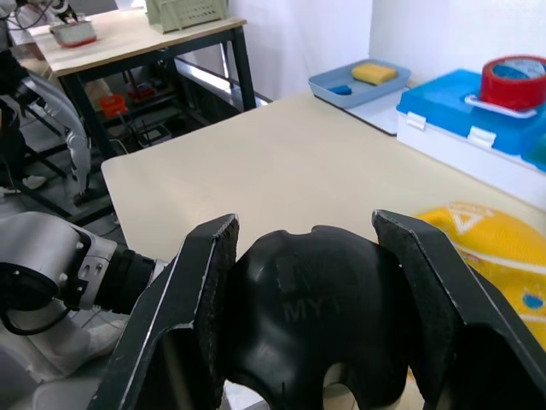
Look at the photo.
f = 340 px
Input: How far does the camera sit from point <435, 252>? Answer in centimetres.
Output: about 7 centimetres
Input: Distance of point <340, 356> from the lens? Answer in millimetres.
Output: about 64 millimetres
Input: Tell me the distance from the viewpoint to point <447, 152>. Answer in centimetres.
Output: about 57 centimetres
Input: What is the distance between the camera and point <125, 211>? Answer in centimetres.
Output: about 59 centimetres
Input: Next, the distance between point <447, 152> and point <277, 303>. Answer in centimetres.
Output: about 59 centimetres
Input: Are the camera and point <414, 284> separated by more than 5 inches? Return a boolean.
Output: false
